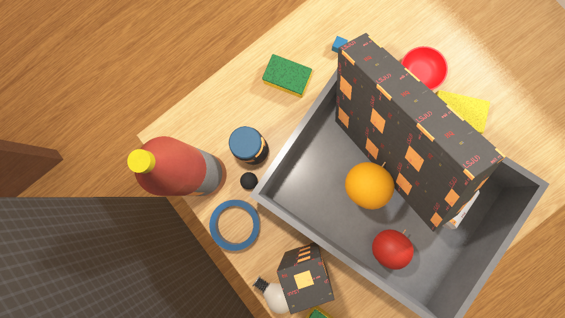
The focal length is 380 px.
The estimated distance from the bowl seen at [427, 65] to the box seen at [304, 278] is 50.0 cm.
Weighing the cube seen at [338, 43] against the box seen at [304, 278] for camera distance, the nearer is the box.
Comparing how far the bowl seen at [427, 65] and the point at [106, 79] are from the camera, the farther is the point at [106, 79].
